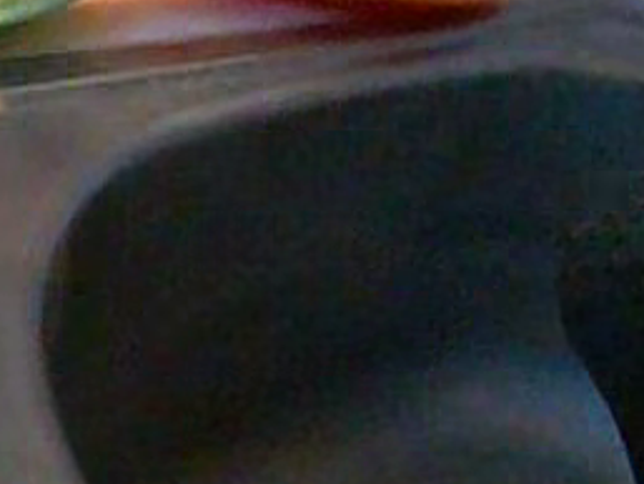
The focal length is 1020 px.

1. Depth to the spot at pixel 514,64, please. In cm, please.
Depth: 36.8 cm.
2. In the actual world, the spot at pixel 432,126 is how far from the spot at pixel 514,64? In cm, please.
My estimate is 4.7 cm.
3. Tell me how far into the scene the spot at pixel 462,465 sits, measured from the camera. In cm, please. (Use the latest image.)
I'd say 42.6 cm.
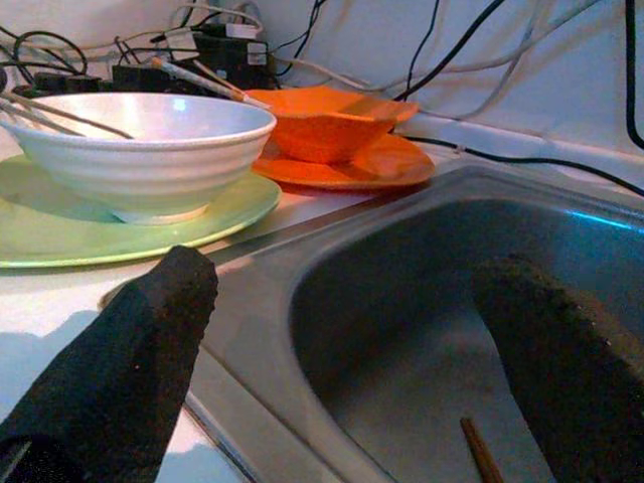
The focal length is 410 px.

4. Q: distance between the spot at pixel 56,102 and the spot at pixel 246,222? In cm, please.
I'd say 16.3 cm.
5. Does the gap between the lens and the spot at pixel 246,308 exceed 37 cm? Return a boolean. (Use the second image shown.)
false
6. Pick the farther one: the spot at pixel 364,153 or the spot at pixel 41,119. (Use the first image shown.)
The spot at pixel 364,153 is further.
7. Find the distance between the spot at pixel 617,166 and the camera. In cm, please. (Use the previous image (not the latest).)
Estimated at 40.0 cm.
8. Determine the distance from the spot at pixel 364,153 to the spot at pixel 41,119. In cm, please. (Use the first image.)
Close to 12.2 cm.
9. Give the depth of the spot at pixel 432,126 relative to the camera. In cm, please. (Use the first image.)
Somewhere near 34.3 cm.
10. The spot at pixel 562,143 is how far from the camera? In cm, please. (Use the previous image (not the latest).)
I'd say 38.8 cm.
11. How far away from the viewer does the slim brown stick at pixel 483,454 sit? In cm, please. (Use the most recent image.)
Roughly 32.7 cm from the viewpoint.
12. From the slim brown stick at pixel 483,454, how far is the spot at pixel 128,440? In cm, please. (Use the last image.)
They're about 34.3 cm apart.
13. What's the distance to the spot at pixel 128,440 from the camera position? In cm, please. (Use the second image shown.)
About 6.1 cm from the camera.
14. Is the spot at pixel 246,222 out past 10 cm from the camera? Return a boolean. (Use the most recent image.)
true
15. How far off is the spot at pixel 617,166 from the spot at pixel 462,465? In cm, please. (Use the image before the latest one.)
They're about 13.4 cm apart.
